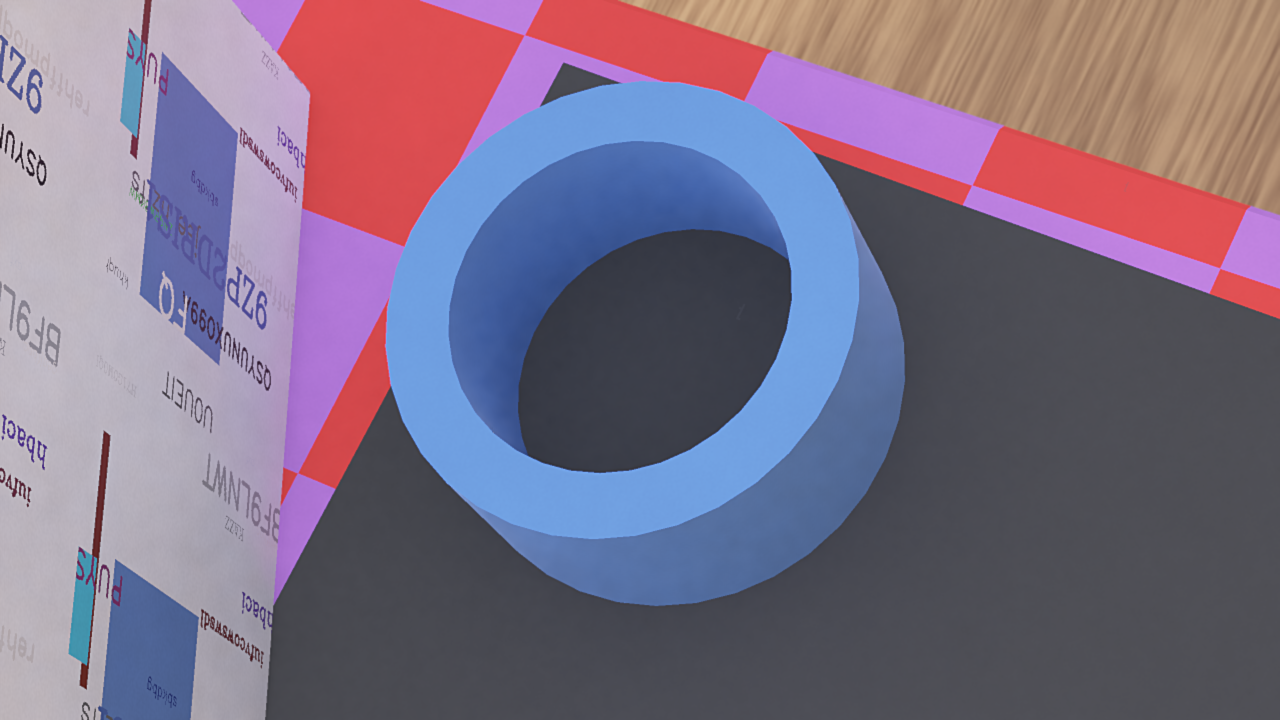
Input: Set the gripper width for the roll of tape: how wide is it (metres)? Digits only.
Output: 0.114
